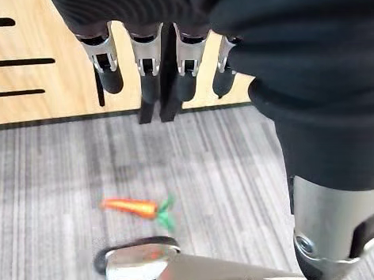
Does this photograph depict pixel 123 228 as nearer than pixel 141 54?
No

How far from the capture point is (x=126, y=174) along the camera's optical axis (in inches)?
27.76

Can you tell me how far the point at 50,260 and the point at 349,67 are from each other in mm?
703

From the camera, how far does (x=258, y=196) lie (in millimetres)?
756

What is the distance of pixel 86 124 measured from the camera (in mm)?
758

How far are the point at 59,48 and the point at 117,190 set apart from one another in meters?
0.386

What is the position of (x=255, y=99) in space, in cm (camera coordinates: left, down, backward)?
(-2.2, -1.3, -8.0)

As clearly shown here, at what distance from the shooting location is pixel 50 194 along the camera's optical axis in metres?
0.635

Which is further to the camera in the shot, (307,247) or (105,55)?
(105,55)

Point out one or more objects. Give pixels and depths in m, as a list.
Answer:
- grey floor (10,196): 0.613 m

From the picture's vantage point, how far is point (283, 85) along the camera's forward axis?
0.068m

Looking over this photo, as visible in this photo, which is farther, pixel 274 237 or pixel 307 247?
pixel 274 237

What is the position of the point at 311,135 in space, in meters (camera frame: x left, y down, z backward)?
(-0.035, -0.001, -0.069)

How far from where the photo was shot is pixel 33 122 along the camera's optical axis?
28.54 inches

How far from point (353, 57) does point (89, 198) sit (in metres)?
0.695

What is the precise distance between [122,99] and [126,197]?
28.3 centimetres

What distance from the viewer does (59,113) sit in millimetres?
652

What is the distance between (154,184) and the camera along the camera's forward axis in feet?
2.319
